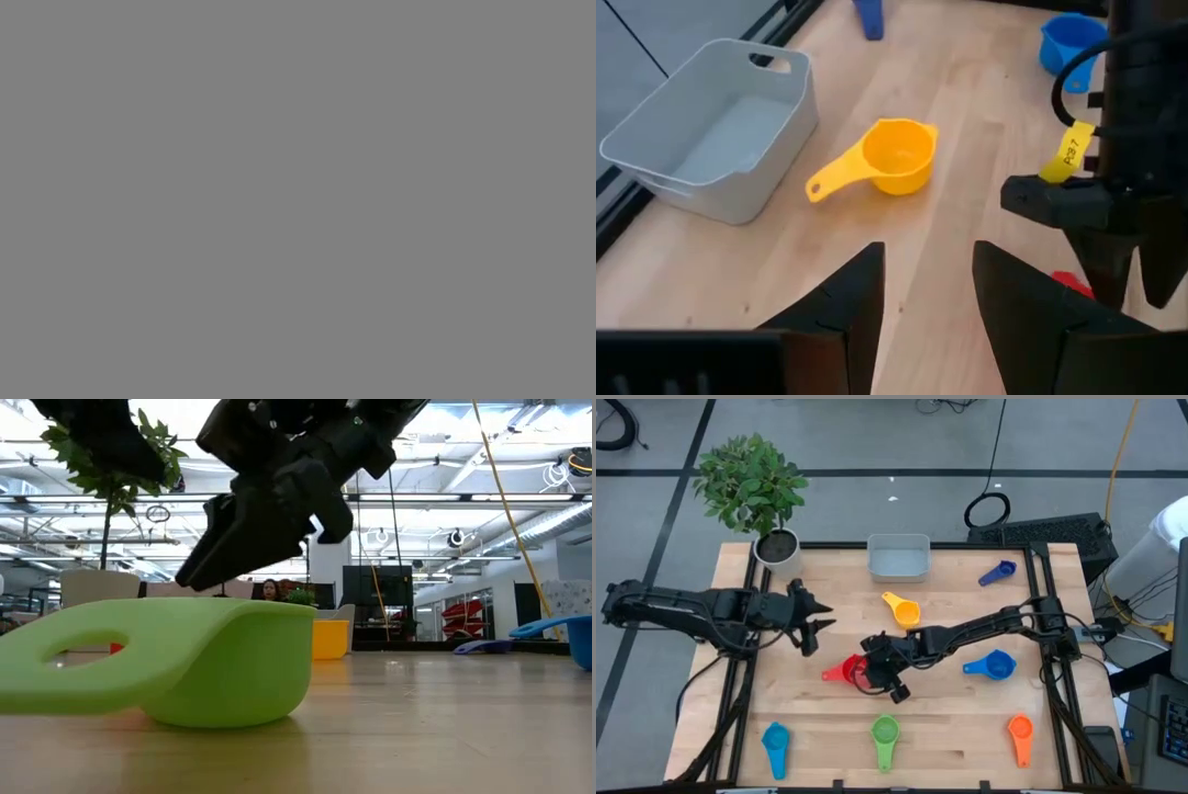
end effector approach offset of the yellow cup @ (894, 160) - 0.296 metres
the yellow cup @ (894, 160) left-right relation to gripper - left
